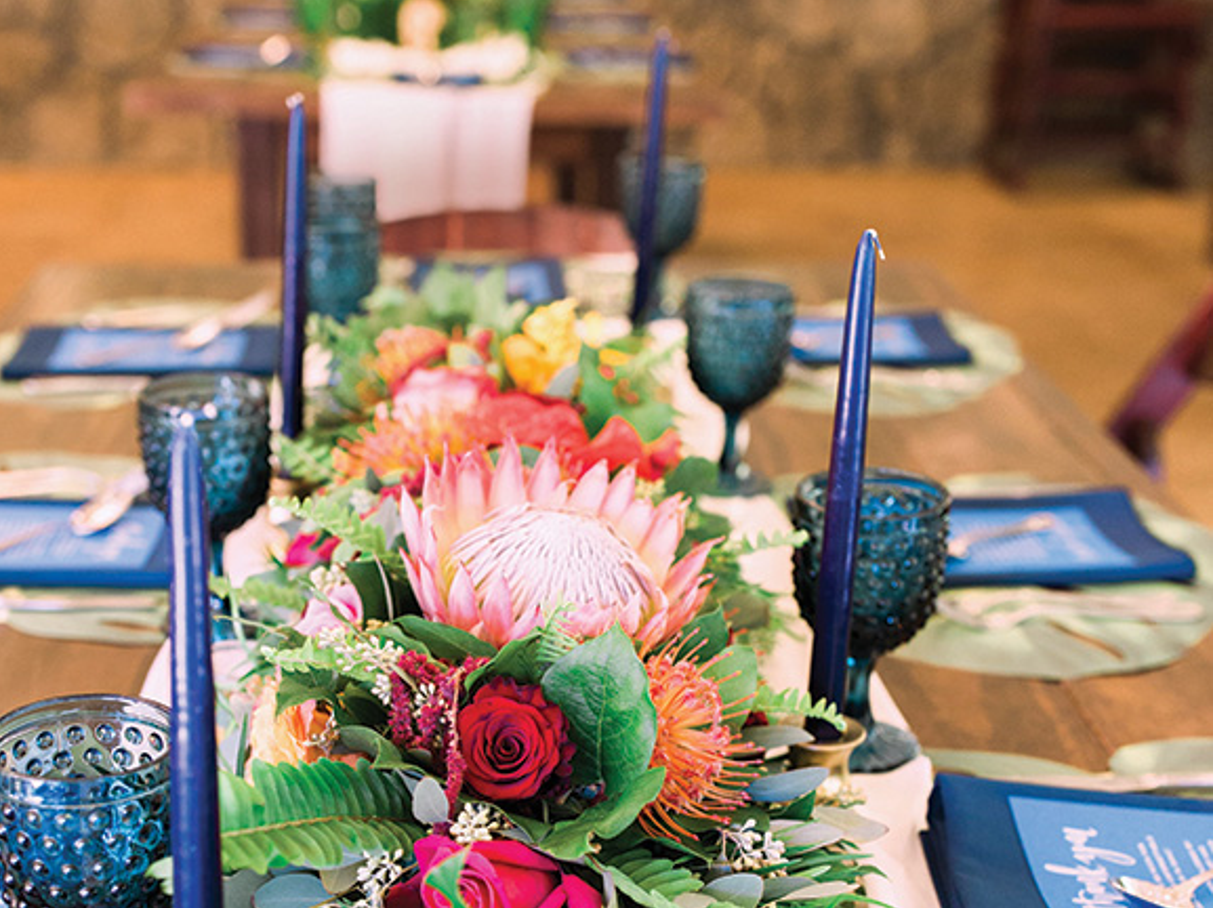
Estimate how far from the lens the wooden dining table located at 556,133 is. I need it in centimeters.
419.1 cm

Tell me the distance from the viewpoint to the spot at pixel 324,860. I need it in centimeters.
114.0 cm

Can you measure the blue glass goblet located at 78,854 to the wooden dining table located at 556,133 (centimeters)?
316.9 cm

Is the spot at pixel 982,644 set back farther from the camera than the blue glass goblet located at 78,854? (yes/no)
Yes

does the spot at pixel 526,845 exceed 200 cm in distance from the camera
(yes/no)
No

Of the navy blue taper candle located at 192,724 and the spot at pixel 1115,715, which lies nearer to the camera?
The navy blue taper candle located at 192,724

